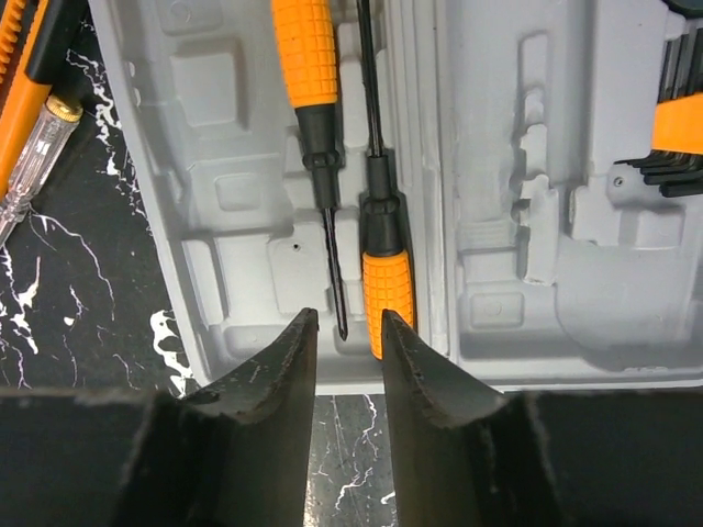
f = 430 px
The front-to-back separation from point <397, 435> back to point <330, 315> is 11.2 cm.
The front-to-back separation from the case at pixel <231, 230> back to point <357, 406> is 4.1 cm.
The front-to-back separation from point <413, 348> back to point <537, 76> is 6.4 cm.
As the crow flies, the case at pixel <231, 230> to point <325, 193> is 5.2 cm.
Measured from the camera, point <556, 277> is 19.5 cm away.
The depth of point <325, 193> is 18.3 cm.
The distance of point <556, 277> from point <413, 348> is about 12.0 cm.
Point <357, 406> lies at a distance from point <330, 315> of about 6.6 cm.
